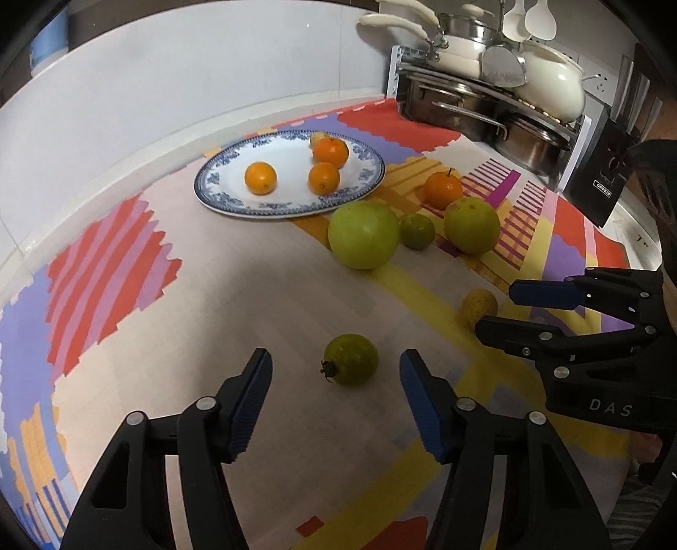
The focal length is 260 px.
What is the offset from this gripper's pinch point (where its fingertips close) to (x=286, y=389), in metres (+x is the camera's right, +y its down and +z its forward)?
(-0.027, 0.022, 0.005)

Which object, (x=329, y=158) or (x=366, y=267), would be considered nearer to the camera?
(x=366, y=267)

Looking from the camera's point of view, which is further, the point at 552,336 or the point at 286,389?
the point at 286,389

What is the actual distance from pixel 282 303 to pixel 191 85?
31.8 cm

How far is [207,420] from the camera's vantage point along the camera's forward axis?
0.064m

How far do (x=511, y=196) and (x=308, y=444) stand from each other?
0.371 metres

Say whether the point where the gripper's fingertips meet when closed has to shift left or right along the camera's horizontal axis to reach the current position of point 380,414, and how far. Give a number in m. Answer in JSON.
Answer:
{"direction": "right", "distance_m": 0.024}

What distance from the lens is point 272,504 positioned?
0.095 metres

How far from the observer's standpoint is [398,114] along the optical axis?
452 millimetres

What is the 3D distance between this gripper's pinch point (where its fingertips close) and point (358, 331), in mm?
33

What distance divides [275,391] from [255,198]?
0.185 metres

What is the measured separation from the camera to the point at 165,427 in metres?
0.061

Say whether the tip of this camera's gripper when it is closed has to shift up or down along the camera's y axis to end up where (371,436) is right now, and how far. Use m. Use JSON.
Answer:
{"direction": "down", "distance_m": 0.044}

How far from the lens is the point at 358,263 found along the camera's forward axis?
0.171 metres

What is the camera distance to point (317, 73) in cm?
33.6

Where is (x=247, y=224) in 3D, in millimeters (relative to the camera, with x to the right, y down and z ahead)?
(-79, -57, 219)

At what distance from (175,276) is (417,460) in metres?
0.212

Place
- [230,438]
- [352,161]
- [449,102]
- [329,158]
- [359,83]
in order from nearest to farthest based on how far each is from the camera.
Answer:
1. [230,438]
2. [329,158]
3. [352,161]
4. [449,102]
5. [359,83]

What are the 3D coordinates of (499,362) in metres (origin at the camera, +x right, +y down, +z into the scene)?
(0.110, 0.050, 0.144)

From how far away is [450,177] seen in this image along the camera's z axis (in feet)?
0.738

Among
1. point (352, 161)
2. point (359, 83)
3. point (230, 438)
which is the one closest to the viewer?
point (230, 438)

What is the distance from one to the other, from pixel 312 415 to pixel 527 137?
544mm

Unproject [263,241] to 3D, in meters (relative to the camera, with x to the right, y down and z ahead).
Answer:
(-0.059, -0.038, 0.206)

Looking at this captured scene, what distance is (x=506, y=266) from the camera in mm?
200

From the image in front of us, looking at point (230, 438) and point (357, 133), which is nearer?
point (230, 438)

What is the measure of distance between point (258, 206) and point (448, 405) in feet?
0.700

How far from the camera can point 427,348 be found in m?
0.153
